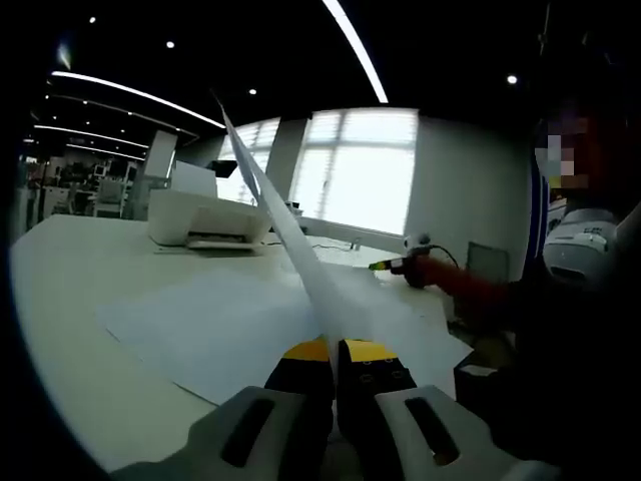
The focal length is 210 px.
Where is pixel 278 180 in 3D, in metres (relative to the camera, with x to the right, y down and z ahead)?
(-0.895, -0.967, 3.202)

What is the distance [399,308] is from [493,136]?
111.93 inches

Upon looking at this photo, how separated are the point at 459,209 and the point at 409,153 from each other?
0.95 m

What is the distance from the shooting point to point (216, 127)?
405.5 cm

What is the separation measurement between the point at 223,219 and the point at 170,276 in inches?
13.50

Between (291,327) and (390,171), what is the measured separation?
2615mm

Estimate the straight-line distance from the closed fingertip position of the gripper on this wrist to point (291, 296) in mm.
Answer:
238

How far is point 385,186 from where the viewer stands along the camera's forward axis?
255.9 centimetres

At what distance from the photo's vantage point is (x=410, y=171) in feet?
7.95

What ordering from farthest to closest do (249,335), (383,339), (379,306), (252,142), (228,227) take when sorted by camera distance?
1. (252,142)
2. (228,227)
3. (379,306)
4. (383,339)
5. (249,335)

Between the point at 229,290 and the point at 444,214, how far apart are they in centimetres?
243.4

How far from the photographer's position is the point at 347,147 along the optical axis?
9.169 ft

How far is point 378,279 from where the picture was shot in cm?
62.5

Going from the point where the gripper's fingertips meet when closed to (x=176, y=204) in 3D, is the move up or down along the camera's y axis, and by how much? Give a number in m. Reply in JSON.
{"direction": "up", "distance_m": 0.138}

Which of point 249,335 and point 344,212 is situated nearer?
point 249,335

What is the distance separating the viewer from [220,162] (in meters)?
2.56

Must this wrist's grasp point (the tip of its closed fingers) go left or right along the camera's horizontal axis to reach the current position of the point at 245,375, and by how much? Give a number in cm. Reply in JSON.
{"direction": "left", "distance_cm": 6.9}

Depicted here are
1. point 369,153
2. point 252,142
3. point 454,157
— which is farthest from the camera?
point 252,142

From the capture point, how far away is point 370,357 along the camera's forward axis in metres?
0.09

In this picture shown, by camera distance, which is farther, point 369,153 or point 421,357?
point 369,153

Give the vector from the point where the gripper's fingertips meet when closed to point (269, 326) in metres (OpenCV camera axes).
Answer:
(-0.075, 0.050, 0.104)

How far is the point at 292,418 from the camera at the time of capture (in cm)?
4.7

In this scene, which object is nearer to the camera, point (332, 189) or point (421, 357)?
point (421, 357)

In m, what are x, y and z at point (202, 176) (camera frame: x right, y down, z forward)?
(-0.563, -0.274, 0.741)

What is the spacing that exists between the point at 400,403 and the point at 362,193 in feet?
8.98

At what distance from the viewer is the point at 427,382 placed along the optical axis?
0.513ft

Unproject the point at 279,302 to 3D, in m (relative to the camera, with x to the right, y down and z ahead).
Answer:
(-0.085, 0.094, 0.309)
